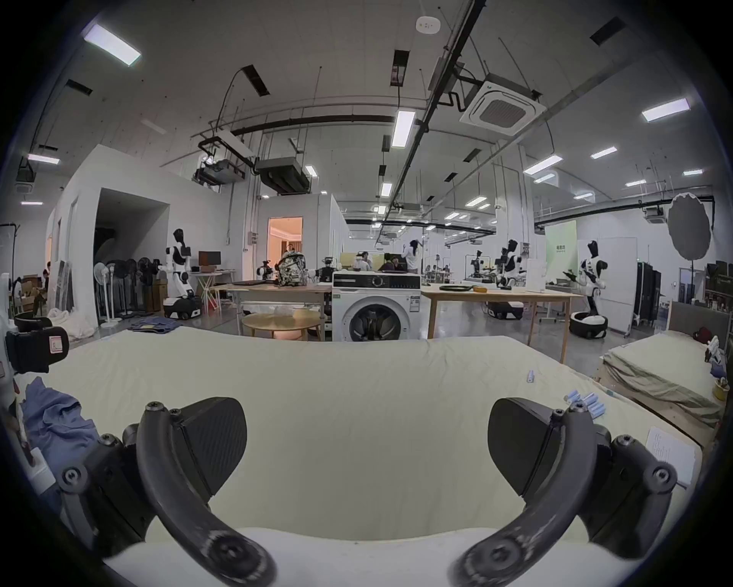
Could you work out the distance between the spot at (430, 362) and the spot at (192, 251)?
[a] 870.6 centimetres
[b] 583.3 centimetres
[b] 583.3 centimetres
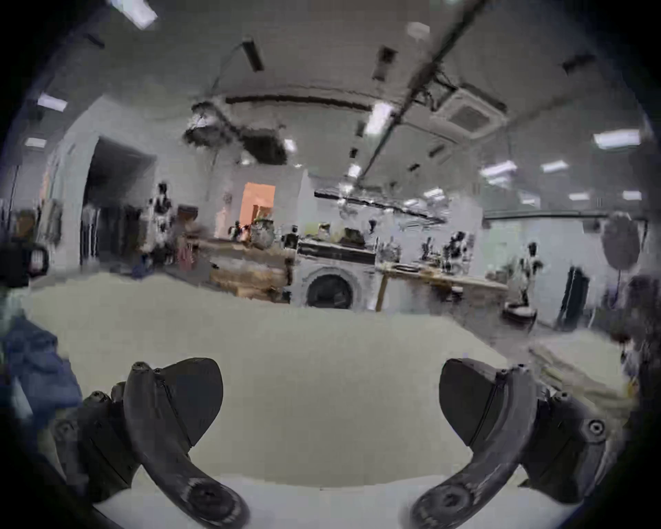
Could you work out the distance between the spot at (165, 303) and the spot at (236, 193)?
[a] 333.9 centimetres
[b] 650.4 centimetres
[b] 650.4 centimetres
